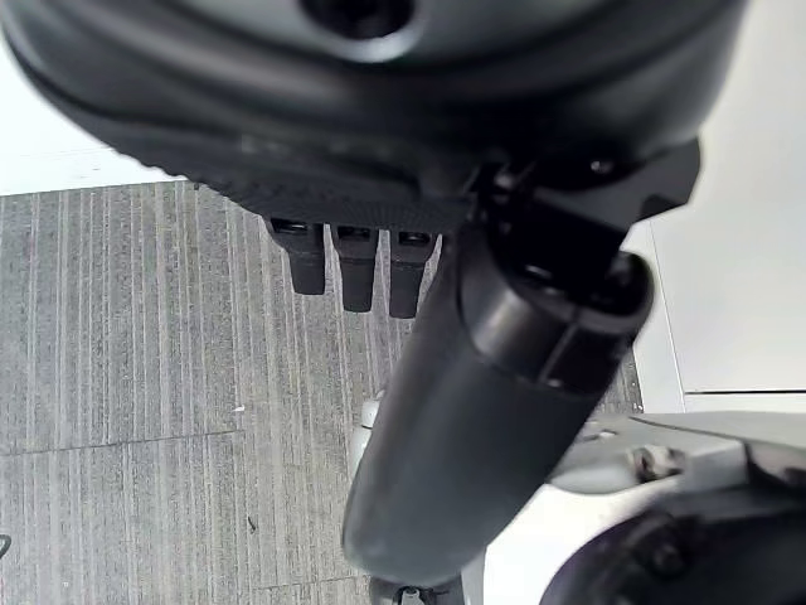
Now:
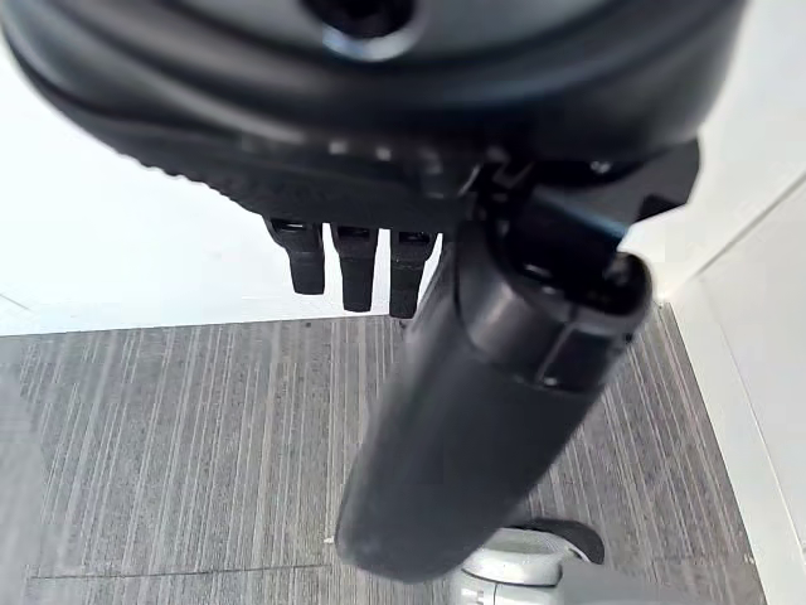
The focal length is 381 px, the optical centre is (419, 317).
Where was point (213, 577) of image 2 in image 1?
[123, 448]
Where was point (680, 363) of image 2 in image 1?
hidden
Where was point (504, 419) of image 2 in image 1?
on the gripper
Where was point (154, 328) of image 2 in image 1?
[15, 195]
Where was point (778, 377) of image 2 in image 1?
[694, 231]
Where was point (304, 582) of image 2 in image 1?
[217, 447]
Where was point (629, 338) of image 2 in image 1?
on the gripper
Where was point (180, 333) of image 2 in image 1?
[46, 200]
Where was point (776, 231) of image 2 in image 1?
hidden
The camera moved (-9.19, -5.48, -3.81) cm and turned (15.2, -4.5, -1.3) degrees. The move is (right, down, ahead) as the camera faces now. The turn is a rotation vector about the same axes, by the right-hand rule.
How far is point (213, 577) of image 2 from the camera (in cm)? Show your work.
In image 1: (123, 448)
Lens distortion: small
Without the rotation = (123, 448) rotated by (-15.2, 4.5, 1.3) degrees = (129, 555)
Disparity in x = 129 − 213 = -84 px
Pixels from centre = 129 − 419 = -290 px
Depth = (focal length × move right − pixels from centre × move ahead) ÷ disparity = (381 × (-9.19) − (-290) × (-3.81)) ÷ (-84) = (-3501.39 − 1104.9) ÷ (-84) = -4606.29 ÷ (-84) = 54.8 cm
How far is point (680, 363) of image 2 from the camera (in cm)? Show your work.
In image 1: hidden, so can't triangulate
Estimated depth ≈ 66.6 cm
